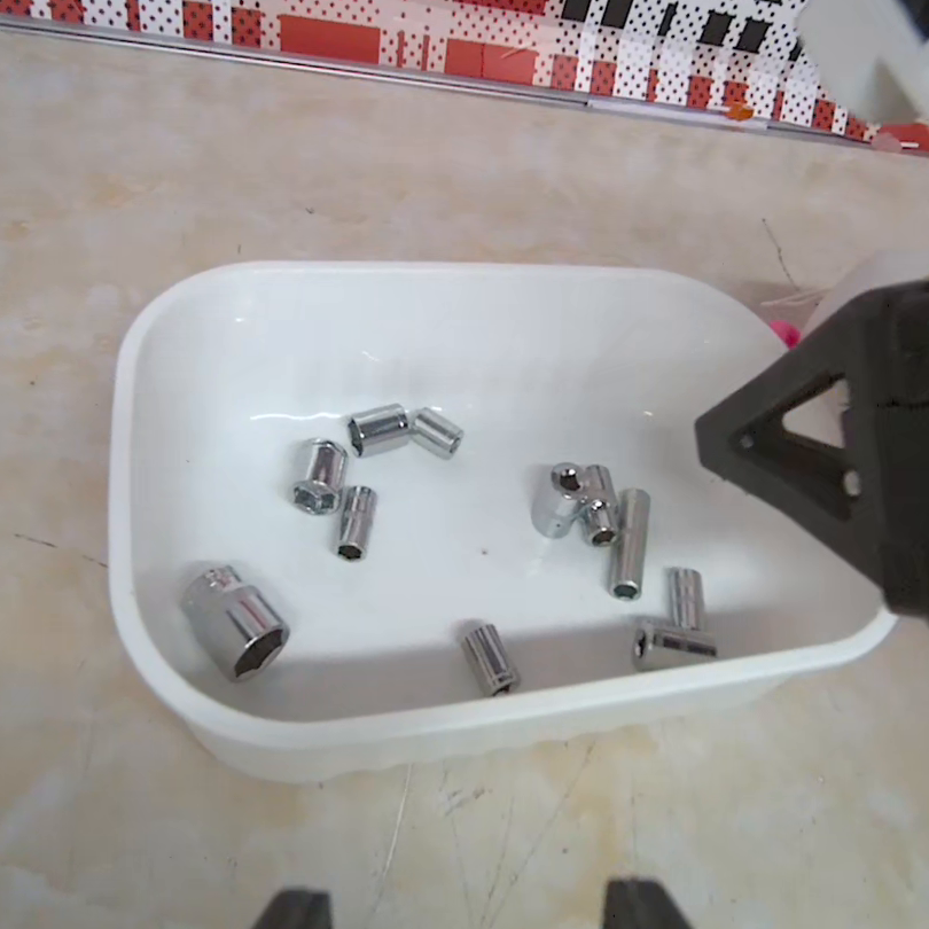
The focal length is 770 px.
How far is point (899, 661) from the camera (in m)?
0.319
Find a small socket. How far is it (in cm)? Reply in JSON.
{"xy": [318, 486], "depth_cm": 28.6}
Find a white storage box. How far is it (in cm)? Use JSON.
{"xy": [578, 362], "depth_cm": 33.8}
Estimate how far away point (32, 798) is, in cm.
22.4
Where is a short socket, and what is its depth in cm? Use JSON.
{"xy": [241, 630], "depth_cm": 23.9}
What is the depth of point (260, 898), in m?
0.222
